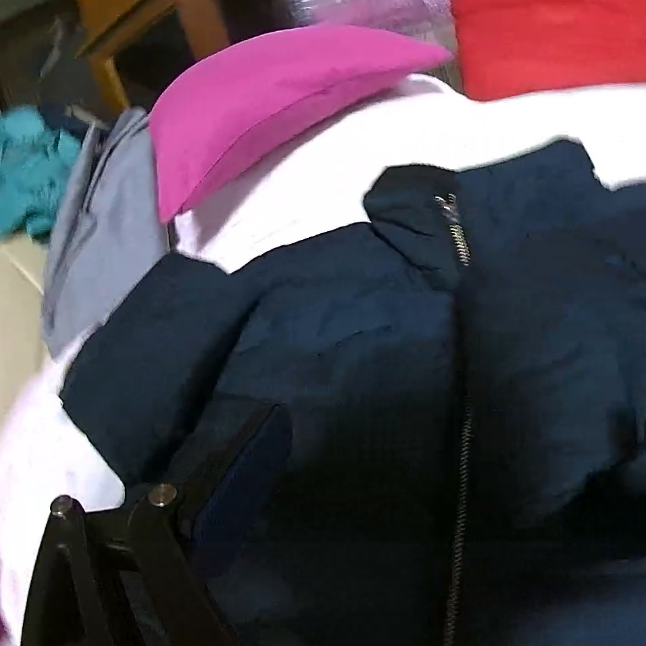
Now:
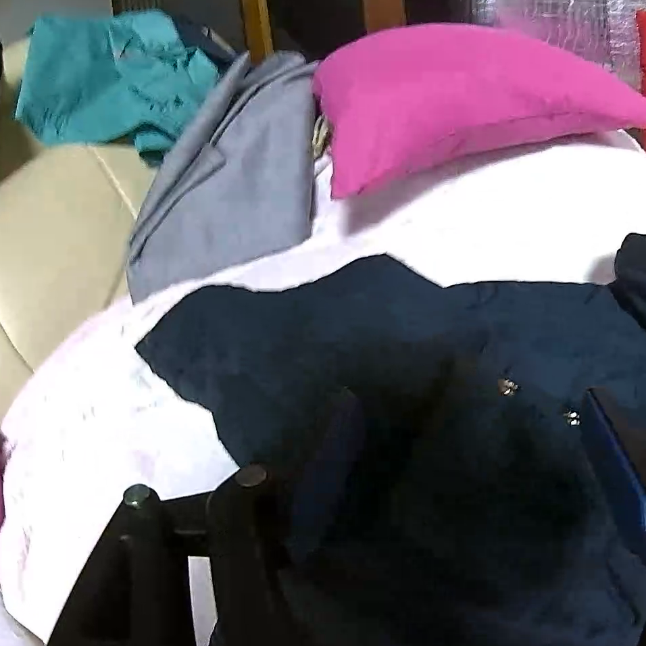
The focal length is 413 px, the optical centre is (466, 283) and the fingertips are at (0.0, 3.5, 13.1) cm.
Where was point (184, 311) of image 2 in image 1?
[82, 353]
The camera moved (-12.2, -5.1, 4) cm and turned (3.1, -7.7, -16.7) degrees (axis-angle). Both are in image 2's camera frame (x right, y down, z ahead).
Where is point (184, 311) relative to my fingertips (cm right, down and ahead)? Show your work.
Same point in image 1: (82, 353)
Lens distortion: too large to triangulate
Depth ≈ 26.8 cm
Right of the camera ≈ -22.1 cm
Down from the camera ≈ 2.2 cm
Offset = (right, down, depth) − fingertips = (-22.1, 2.2, 26.8) − (0.0, 3.5, 13.1) = (-22.1, -1.3, 13.7) cm
Would closing now pinch that exact spot? no
